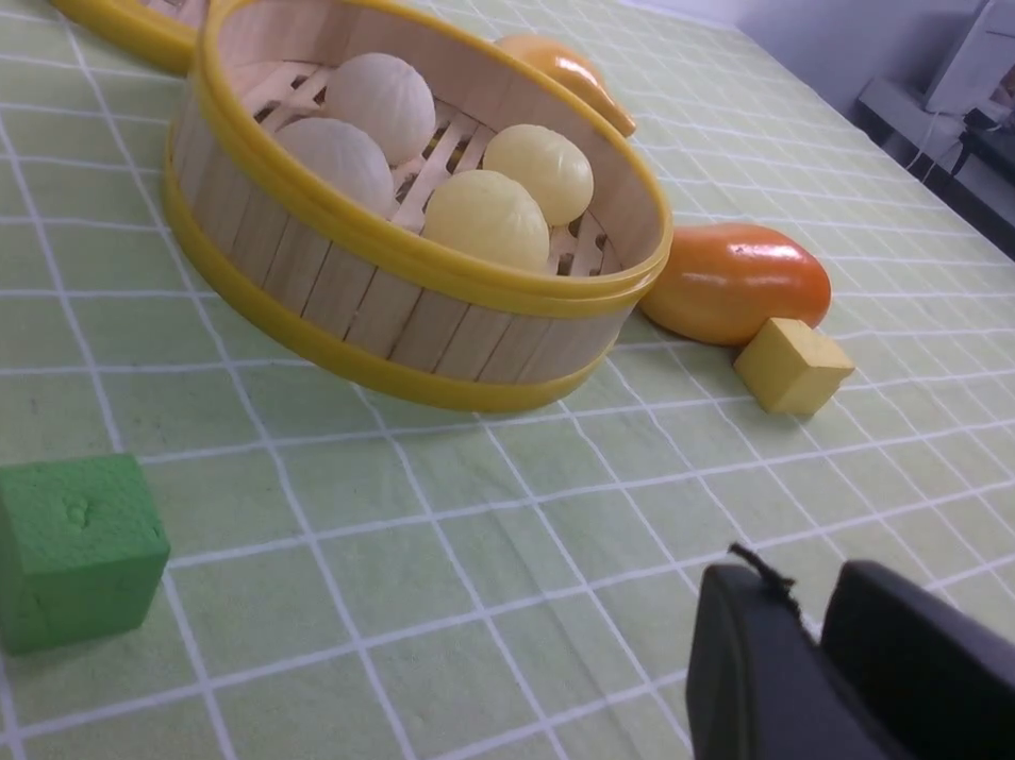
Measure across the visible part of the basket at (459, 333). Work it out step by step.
Actual size ~ 19.1 cm
Edges: (186, 95), (626, 315)
Size in pixels = sqrt((626 - 186)**2 + (315 - 95)**2) = 492 px
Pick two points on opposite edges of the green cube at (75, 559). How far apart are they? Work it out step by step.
Actual size ~ 4.6 cm
Edges: (55, 462), (92, 638)
Size in pixels = sqrt((92 - 55)**2 + (638 - 462)**2) = 180 px
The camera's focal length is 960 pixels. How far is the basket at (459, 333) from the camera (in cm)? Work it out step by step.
Depth = focal length * actual size / size in pixels = 960 * 19.1 / 492 = 37.3 cm
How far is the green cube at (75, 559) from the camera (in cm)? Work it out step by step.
Depth = focal length * actual size / size in pixels = 960 * 4.6 / 180 = 24.5 cm
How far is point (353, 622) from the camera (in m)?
0.29
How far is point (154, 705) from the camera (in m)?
0.24
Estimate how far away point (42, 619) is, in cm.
23.3
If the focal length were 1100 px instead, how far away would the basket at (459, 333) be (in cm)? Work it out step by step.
Depth = focal length * actual size / size in pixels = 1100 * 19.1 / 492 = 42.7 cm
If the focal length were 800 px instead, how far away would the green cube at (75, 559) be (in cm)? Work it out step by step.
Depth = focal length * actual size / size in pixels = 800 * 4.6 / 180 = 20.4 cm
